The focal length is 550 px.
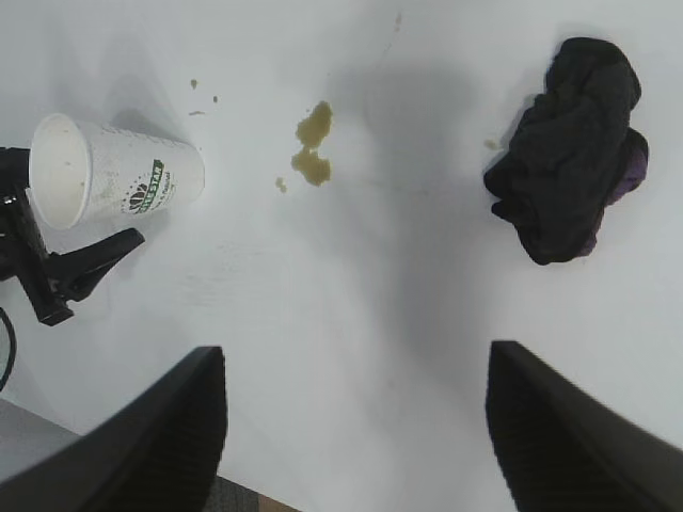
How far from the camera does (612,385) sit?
0.304 m

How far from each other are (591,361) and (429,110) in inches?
7.11

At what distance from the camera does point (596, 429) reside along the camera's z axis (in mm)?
82

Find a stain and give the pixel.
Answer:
[312,144]

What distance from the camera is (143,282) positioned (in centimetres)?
53.9

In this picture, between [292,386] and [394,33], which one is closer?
[394,33]

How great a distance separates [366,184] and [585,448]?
31.8 centimetres

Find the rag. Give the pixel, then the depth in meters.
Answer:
(566, 149), 0.271 meters

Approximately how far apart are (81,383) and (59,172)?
287 mm

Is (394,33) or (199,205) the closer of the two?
(394,33)

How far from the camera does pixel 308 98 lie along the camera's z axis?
41.3 cm

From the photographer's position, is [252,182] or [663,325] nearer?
[663,325]

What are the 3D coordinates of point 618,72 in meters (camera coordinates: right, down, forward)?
(0.135, -0.084, 0.272)

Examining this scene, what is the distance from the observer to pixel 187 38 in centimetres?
48.7

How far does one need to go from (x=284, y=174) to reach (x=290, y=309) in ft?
0.353

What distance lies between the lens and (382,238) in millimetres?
382

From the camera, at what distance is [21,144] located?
660 millimetres

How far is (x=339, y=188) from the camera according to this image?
1.315ft

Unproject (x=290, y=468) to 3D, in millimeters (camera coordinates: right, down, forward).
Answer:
(-43, 181, 441)
